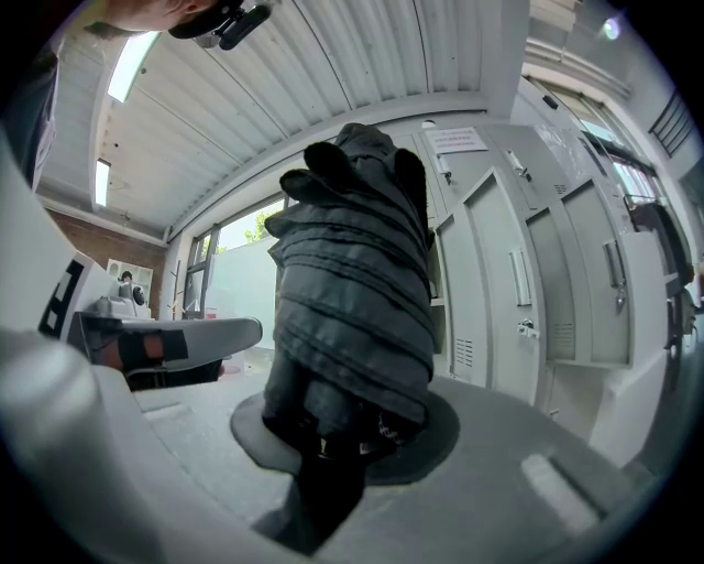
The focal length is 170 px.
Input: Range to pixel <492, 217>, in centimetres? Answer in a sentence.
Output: From where the picture was taken, pixel <492, 217> is about 24.6 cm away.
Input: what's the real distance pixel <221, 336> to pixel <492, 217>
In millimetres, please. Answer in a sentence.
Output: Going straight from pixel <221, 336> to pixel <492, 217> covers 416 mm.
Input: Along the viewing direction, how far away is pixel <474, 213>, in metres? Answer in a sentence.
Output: In camera coordinates, pixel <474, 213> has a depth of 0.295 m.
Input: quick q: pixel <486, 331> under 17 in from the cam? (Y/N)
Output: Y
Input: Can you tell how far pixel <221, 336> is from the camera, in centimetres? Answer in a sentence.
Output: Relative to the camera, pixel <221, 336> sits at a depth of 9.6 cm.
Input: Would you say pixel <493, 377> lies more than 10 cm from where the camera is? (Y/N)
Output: Y
